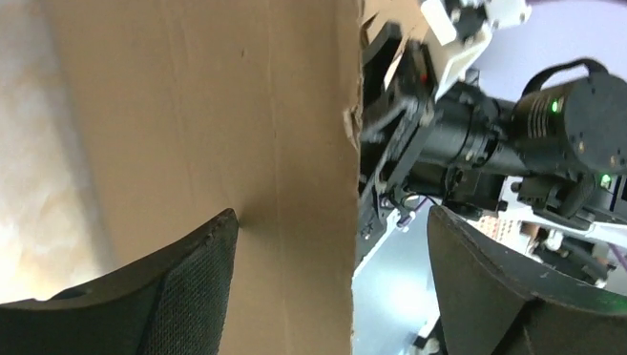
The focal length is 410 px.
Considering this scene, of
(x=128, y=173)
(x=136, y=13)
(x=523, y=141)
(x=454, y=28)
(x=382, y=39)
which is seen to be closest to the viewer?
(x=136, y=13)

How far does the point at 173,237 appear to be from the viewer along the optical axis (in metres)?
0.19

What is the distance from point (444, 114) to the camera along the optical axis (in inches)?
10.68

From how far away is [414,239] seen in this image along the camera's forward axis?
73.3 centimetres

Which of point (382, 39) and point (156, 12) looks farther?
point (382, 39)

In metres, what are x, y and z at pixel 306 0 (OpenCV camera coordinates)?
(-0.002, -0.049, 0.113)

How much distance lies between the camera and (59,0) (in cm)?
18.5

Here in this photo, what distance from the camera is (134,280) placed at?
8.4 centimetres

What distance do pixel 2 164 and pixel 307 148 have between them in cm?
17.5

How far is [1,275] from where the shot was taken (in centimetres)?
22.6

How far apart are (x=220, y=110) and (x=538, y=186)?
266mm

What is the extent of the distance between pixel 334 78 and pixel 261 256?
0.246 feet

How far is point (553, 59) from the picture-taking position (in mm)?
688

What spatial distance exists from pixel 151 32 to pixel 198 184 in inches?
2.35

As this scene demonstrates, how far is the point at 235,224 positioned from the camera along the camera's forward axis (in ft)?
0.45

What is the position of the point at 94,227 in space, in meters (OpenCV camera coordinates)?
(-0.133, 0.030, 0.259)

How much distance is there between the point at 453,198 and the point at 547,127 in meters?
0.32

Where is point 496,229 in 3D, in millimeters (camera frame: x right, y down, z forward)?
(501, 142, 1105)

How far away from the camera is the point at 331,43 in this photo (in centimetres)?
11.3

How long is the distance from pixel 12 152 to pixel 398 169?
0.728ft

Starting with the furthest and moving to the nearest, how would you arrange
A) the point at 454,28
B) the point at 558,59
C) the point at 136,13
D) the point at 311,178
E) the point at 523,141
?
1. the point at 558,59
2. the point at 523,141
3. the point at 454,28
4. the point at 136,13
5. the point at 311,178

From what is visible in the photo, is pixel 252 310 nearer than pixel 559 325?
No

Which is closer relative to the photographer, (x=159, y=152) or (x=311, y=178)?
(x=311, y=178)
